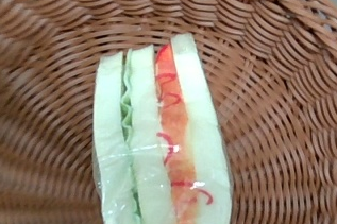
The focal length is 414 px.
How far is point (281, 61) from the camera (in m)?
0.238
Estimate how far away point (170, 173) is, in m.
0.146
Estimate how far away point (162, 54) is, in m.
0.169
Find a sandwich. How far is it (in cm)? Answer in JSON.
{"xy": [162, 200], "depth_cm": 14.2}
